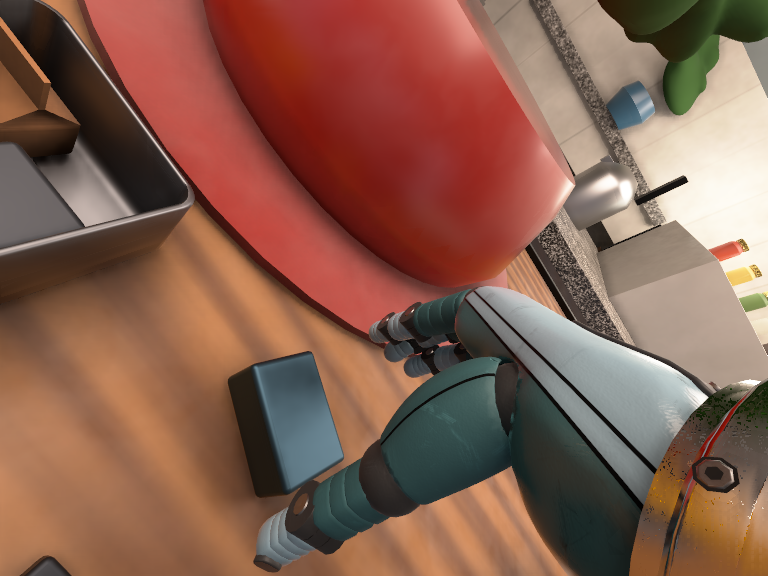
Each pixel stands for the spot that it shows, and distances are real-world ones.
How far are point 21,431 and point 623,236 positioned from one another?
99.15 inches

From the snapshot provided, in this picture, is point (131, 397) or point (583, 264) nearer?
point (131, 397)

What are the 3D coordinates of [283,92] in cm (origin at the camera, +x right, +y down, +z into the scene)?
(-6.6, -12.9, 22.8)

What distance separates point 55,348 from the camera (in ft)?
0.440

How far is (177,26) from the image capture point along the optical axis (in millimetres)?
236

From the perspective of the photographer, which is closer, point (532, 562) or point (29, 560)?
point (29, 560)

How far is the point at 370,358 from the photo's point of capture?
0.860 ft

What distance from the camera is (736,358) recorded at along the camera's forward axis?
1.406 meters

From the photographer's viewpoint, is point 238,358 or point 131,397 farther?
point 238,358

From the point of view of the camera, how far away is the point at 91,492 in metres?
0.126

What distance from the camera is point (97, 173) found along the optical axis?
16.8 cm

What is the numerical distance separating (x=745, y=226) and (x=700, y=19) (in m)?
2.201

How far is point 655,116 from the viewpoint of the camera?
5.843ft

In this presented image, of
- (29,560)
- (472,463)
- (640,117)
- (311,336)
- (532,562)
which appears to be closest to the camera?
(472,463)

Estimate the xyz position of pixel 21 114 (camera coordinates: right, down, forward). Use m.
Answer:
(-0.136, -0.065, 0.129)

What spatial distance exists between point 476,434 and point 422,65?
22.2cm

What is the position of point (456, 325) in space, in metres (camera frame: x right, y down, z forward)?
(0.023, 0.012, 0.109)

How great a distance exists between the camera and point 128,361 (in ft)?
0.491

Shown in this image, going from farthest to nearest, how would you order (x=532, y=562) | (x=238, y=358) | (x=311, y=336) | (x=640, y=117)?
(x=640, y=117) → (x=532, y=562) → (x=311, y=336) → (x=238, y=358)

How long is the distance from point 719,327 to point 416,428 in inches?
73.88

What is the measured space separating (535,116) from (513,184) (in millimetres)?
112

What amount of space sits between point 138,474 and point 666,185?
2061mm

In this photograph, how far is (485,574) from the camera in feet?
0.850
